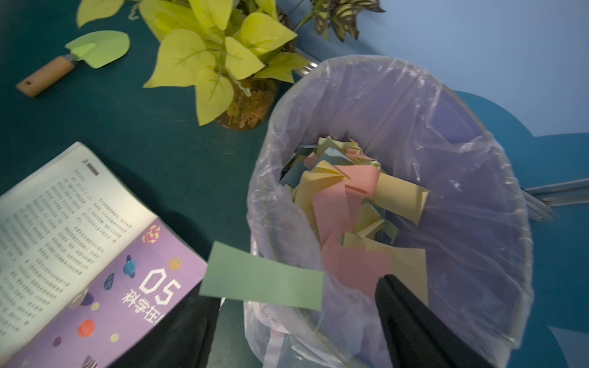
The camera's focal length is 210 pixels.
[INFO] the book at (73, 229) distance from lens: 12.4 in
[INFO] horizontal and vertical end effector correction for the bin at (462, 134): 7.1 in to the right, 1.0 in up
[INFO] tool tip to the plant at (204, 57): 7.9 in
[INFO] the bin at (462, 134) distance from lens: 8.8 in
